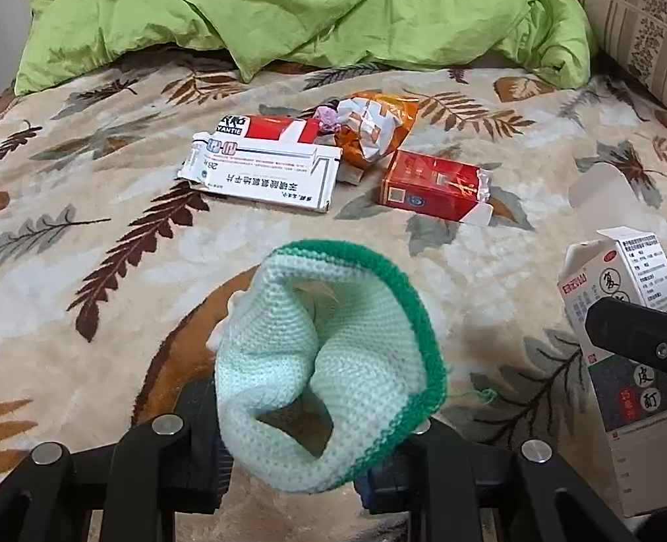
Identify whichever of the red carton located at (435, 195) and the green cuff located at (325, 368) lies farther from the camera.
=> red carton
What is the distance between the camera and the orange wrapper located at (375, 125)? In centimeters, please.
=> 29
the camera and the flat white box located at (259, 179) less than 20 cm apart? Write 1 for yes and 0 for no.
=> 0
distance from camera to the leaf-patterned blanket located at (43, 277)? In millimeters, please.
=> 231
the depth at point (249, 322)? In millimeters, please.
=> 76
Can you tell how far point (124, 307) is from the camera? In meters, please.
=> 0.22
